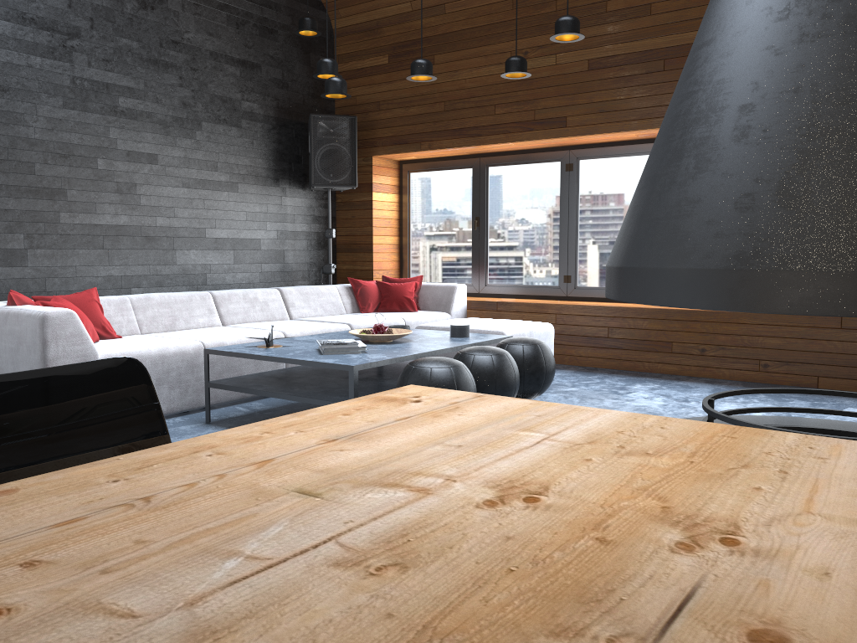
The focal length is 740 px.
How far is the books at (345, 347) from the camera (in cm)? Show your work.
Edges: (319, 348), (367, 345)
Actual span: about 26.8 cm
Span in pixels = sqrt((367 - 319)^2 + (348 - 345)^2) = 48 px
Distance = focal length * actual span / span in pixels = 740 * 26.8 / 48 = 413.2 cm
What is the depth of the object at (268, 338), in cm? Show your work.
Edges: (247, 337), (284, 337)
Actual span: about 21.2 cm
Span in pixels = 284 - 247 = 37 px
Distance = focal length * actual span / span in pixels = 740 * 21.2 / 37 = 424.0 cm
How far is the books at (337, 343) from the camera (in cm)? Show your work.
Edges: (317, 342), (359, 342)
Actual span: about 23.3 cm
Span in pixels = 359 - 317 = 42 px
Distance = focal length * actual span / span in pixels = 740 * 23.3 / 42 = 410.5 cm
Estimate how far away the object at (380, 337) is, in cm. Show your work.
Edges: (350, 333), (412, 332)
Actual span: about 38.4 cm
Span in pixels = sqrt((412 - 350)^2 + (333 - 332)^2) = 62 px
Distance = focal length * actual span / span in pixels = 740 * 38.4 / 62 = 458.3 cm
